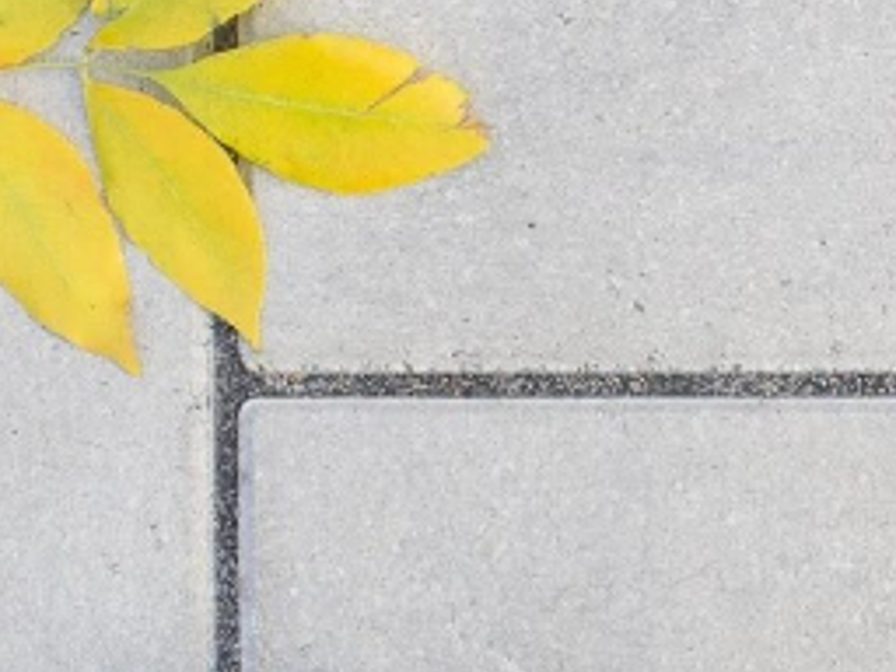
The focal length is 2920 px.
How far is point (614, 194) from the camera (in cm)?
83.0
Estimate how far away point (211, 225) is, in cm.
82.1
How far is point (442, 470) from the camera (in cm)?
83.1
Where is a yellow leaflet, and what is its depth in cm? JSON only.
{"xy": [330, 113], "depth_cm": 82.5}
